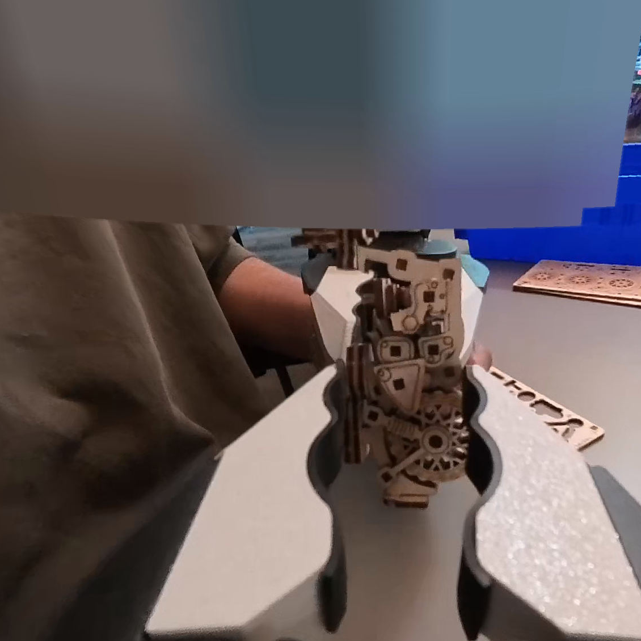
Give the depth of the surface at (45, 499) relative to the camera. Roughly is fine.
Approximately 7 inches.
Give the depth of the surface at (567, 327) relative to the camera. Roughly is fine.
Approximately 16 inches.
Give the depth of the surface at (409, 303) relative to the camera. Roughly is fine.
Approximately 6 inches.
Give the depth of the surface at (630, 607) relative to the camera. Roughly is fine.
Approximately 2 inches.
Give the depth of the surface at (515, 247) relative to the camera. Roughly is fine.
Approximately 23 inches.
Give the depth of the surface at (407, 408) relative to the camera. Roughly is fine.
Approximately 6 inches.
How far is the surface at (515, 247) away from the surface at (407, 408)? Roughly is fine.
Approximately 20 inches.
